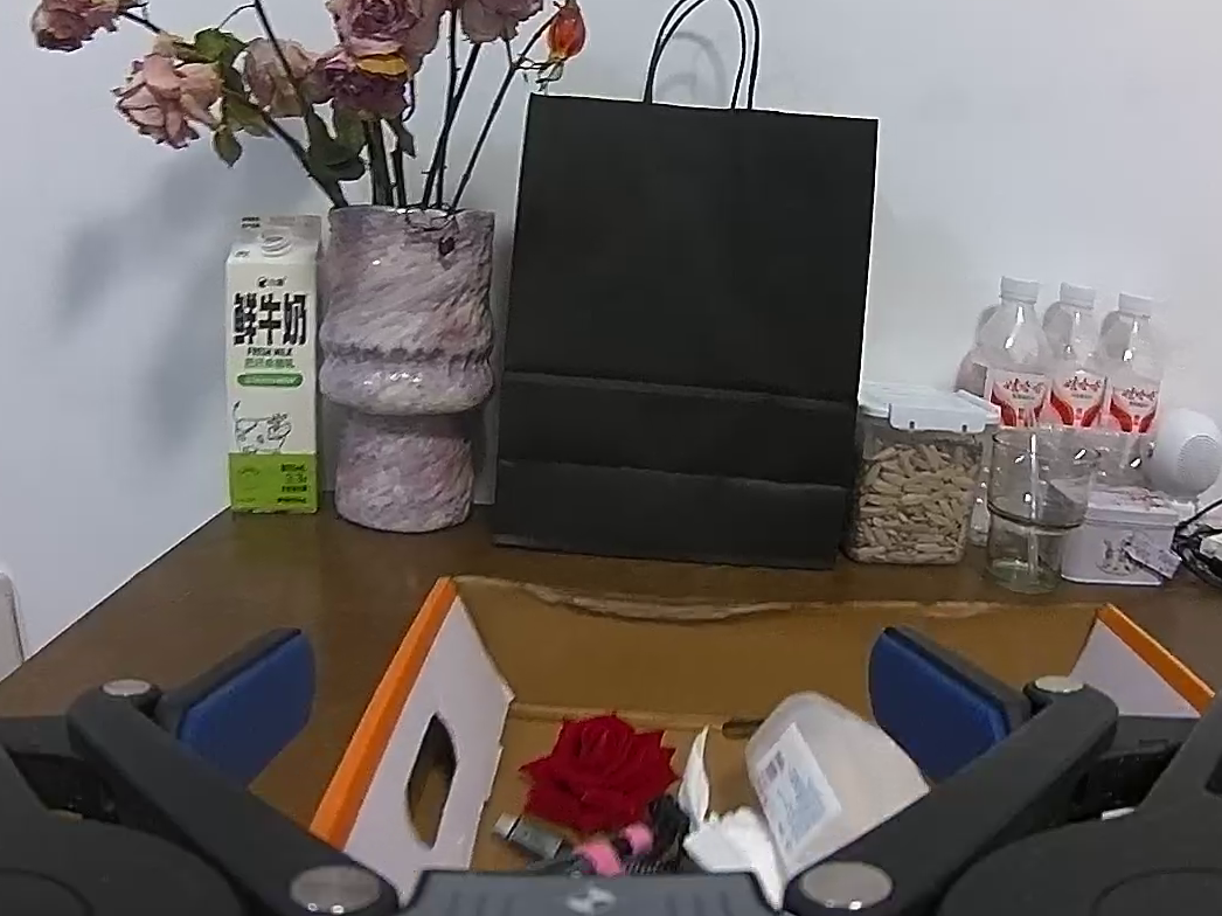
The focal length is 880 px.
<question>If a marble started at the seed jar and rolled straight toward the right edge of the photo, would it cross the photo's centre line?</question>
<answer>No.</answer>
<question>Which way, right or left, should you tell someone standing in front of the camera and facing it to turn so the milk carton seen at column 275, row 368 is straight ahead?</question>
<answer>Right.</answer>
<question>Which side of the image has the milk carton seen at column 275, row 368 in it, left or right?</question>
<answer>Left.</answer>
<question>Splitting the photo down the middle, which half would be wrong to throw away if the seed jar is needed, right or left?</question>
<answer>Right.</answer>
